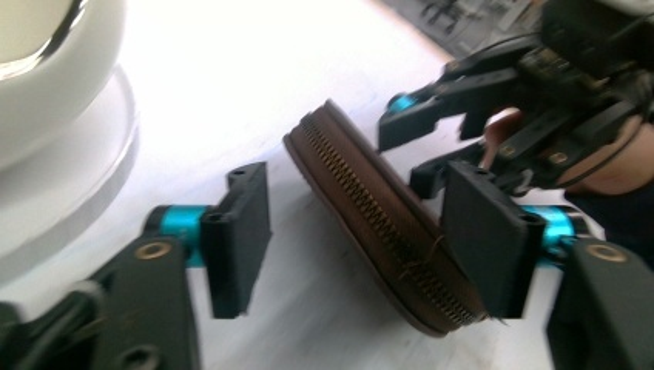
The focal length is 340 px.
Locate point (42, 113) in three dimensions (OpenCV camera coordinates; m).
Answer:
(-0.072, -0.018, 0.084)

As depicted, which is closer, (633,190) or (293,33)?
(633,190)

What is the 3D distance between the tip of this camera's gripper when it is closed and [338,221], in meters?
0.032

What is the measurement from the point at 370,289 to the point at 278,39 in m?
0.224

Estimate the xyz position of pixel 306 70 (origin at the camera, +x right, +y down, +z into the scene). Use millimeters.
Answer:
(-17, -94, 274)

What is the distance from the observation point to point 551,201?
1.059 feet

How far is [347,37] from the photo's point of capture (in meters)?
0.360

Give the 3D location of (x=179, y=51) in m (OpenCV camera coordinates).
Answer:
(-0.096, -0.087, 0.216)

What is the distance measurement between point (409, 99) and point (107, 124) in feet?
0.518

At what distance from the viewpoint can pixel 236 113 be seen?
0.662ft

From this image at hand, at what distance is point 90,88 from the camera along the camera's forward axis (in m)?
0.095

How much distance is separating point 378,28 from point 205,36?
0.844ft

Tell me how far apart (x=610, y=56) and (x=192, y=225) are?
20.8 cm

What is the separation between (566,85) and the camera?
0.596 feet

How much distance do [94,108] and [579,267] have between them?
0.575ft

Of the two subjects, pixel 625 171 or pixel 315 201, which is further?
pixel 625 171

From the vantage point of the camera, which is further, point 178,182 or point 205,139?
point 205,139

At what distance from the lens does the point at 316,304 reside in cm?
14.5

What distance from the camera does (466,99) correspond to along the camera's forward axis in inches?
7.98

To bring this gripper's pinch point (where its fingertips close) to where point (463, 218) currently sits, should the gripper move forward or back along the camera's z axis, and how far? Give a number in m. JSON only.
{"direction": "back", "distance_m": 0.018}

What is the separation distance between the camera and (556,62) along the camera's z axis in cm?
18.7

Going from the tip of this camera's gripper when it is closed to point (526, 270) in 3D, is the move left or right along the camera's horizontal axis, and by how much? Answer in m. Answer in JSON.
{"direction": "right", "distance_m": 0.034}

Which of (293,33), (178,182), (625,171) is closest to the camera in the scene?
(178,182)

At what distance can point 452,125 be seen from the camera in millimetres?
329

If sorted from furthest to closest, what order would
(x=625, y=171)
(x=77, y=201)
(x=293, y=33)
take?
1. (x=293, y=33)
2. (x=625, y=171)
3. (x=77, y=201)

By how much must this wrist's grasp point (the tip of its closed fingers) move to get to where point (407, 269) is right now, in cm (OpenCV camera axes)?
(1.9, 2.2, 0.3)

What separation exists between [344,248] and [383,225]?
0.160ft
